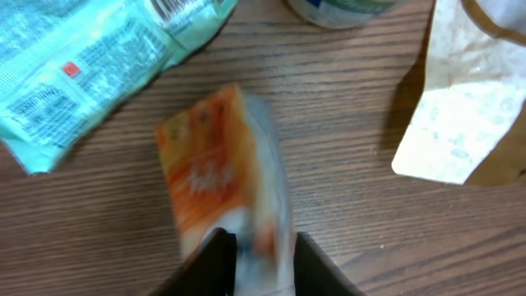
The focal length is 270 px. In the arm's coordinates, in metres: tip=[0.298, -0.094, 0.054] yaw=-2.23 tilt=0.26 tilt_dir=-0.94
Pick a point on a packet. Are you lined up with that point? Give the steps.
Packet: at (86, 48)
Spot straight below the gripper: (254, 184)
Gap right in the image ≈ -0.072 m
Gap up in the image ≈ 0.070 m
Image right, in the arm's axes = (cos(yaw), sin(yaw)) = (cos(-2.23), sin(-2.23)) = (-0.612, -0.790)
Image up, in the arm's axes = (-sin(yaw), cos(yaw)) = (0.790, -0.612)
Move = gap right × image right + gap up × image up = -0.072 × (-0.612, -0.790) + 0.070 × (0.790, -0.612) = (0.099, 0.014) m
Goal = tip + move = (0.298, -0.094) + (0.099, 0.014) = (0.397, -0.080) m
Length of the move = √(0.099² + 0.014²) = 0.100 m
Lined up (within 0.02 m)? 0.100 ≥ 0.02, so no
